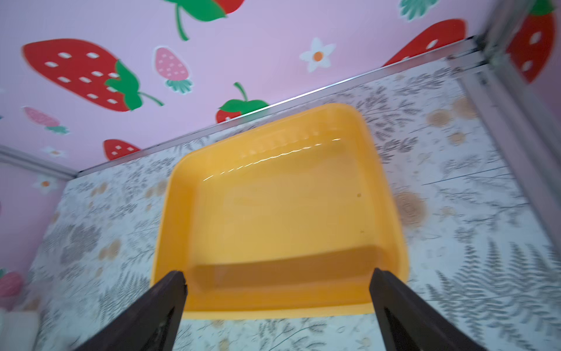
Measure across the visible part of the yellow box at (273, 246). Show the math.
Actual size ≈ 26.3 cm
Opposite edges: (237, 135), (297, 316)
Size in the image = sqrt((297 - 237)^2 + (316 - 135)^2) = 191 px
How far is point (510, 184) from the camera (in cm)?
23.7
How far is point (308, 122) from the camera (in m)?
0.327
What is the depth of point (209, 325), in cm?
31.3
